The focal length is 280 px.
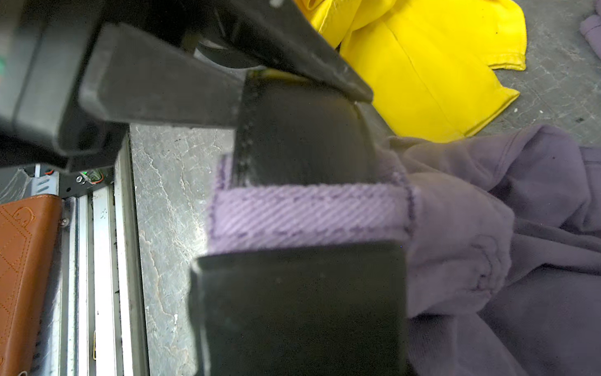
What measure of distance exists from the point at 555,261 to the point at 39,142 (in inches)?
13.30

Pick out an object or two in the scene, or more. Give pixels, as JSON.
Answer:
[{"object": "black belt", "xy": [300, 135]}]

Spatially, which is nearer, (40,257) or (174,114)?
(174,114)

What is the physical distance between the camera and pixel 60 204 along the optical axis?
1.207 ft

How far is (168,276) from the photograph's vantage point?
12.73 inches

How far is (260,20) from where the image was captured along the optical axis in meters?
0.071

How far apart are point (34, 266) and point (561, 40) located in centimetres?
68.4

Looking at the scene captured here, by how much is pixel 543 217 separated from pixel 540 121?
0.122 metres

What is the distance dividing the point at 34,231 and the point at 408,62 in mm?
494

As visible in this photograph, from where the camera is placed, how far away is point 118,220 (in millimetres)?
357

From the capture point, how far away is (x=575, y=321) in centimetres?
22.5

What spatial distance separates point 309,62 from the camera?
8.0cm

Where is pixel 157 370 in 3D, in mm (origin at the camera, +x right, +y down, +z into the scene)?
(-143, 170, 295)

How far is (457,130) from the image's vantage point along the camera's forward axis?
312 millimetres

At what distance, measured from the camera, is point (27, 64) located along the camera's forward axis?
0.208 ft

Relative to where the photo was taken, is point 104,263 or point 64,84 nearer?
point 64,84

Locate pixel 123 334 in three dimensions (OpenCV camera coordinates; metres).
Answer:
(-0.187, 0.144, 0.311)
